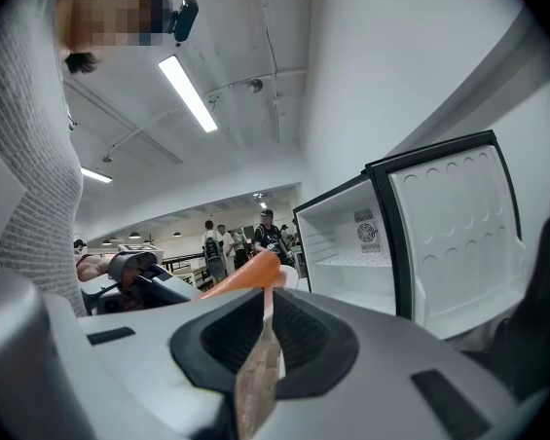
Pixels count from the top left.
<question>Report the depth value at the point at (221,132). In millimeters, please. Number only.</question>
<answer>2518</answer>
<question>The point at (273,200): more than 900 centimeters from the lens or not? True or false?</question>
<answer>False.</answer>
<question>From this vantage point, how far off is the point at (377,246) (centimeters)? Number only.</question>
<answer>53.8</answer>
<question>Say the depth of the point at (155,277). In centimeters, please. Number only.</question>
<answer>14.5</answer>
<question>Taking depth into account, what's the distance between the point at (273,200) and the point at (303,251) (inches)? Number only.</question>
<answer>143.9</answer>
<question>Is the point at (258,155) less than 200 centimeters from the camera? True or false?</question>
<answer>False.</answer>
